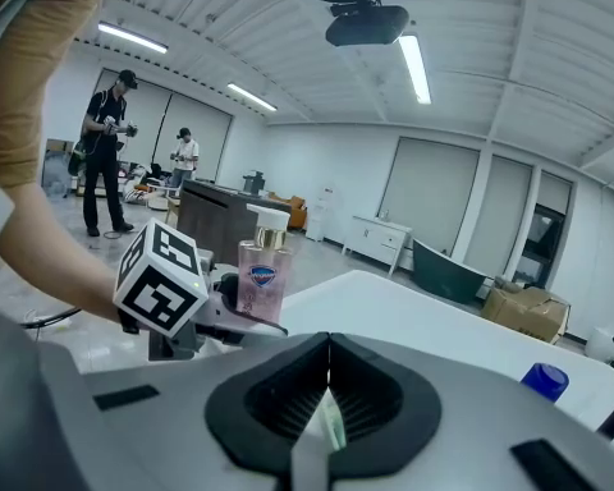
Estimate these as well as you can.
Q1. Depth of pixel x=197, y=218 from the viewer?
A1. 1.16 m.

Q2. Point to a bottle, then give the depth in meters.
A2. x=262, y=269, 0.21 m

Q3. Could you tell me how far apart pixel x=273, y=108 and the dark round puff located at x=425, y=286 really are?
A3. I can't spot any dark round puff.

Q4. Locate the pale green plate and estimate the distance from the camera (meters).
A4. I can't tell, because I don't see any pale green plate.

